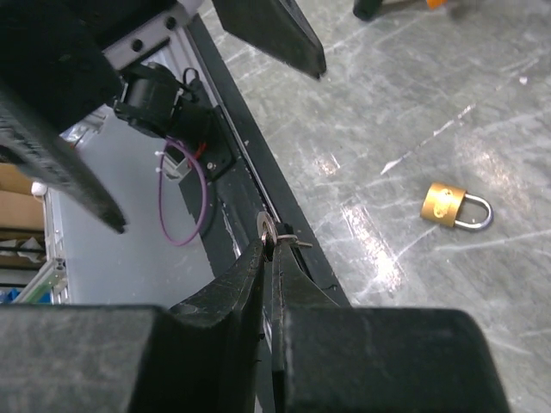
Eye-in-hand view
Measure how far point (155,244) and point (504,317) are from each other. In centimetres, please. I get 48.7 cm.
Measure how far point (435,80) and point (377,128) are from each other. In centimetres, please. I get 7.5 cm.
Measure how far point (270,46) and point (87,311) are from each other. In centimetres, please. I get 13.0 cm.
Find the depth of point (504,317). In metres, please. Roughly 0.281 m.
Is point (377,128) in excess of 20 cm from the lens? Yes
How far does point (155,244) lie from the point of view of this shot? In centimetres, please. 56.3 cm from the camera.
